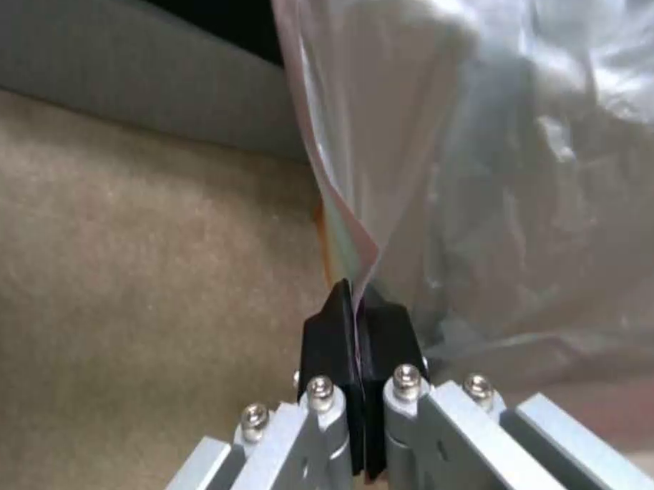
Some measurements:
What is the distance between the camera and the surface at <132, 166>? No need to be exact. Tell me briefly.

The camera is 0.63m from the surface at <132, 166>.

Report the depth value at the surface at <34, 429>. No need to be exact. Tell me briefly.

I'd estimate 0.40m.

For the log: distance between the surface at <210, 401> and the surface at <224, 123>? No need to be exact. Tell me briefly.

It's about 0.42m.

Tell me the distance between the camera and the surface at <285, 103>. No need to be exact. Tell me briefly.

Roughly 0.73m.

What's the distance between the surface at <25, 311> and the surface at <132, 166>? No need to be exact. Tell me briefly.

It's about 0.25m.

